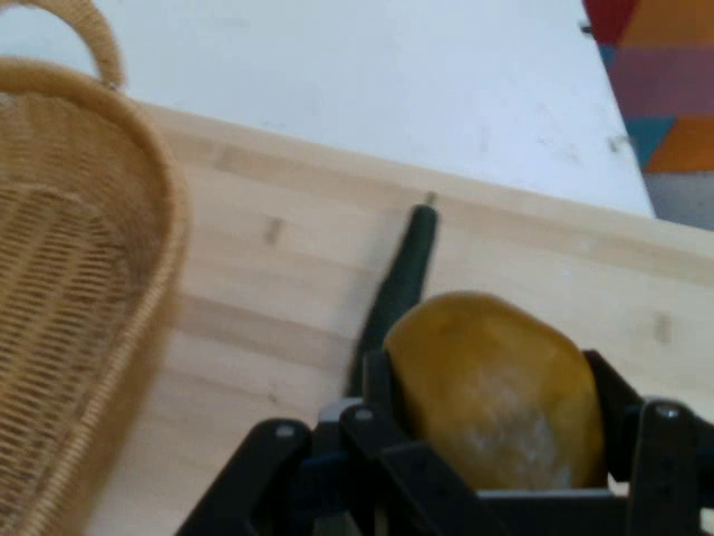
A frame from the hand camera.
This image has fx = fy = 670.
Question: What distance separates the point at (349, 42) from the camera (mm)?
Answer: 537 millimetres

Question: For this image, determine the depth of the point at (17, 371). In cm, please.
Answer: 37.8 centimetres

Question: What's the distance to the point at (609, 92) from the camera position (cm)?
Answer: 51.0 centimetres

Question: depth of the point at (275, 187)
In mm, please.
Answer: 454 millimetres

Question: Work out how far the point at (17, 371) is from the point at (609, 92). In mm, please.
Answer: 443 millimetres

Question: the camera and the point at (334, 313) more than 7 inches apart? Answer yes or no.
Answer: yes

